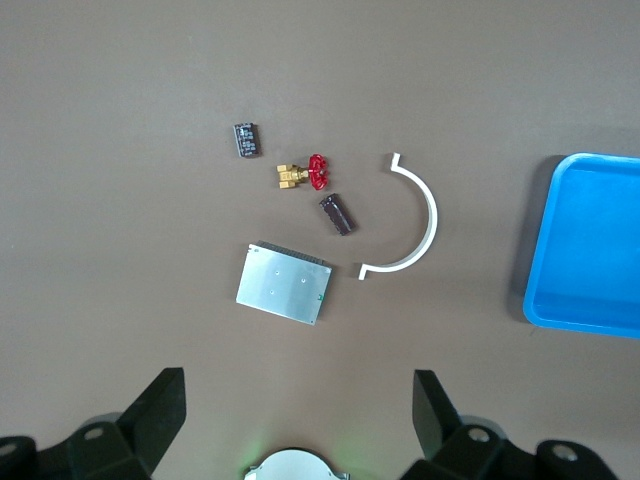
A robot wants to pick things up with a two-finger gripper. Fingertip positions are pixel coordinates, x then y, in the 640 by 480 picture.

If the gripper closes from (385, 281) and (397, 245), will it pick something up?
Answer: Yes

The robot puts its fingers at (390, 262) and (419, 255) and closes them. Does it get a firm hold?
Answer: No

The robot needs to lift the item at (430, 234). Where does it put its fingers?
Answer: [[418, 228], [438, 233]]

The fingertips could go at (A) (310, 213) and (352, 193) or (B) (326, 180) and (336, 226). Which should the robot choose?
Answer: A

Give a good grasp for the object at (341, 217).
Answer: [[326, 221], [351, 207]]

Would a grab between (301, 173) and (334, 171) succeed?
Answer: Yes

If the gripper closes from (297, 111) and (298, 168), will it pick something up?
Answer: No

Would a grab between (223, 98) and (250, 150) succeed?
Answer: No

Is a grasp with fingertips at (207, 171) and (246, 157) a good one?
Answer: No

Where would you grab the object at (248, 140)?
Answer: [[234, 144], [263, 137]]

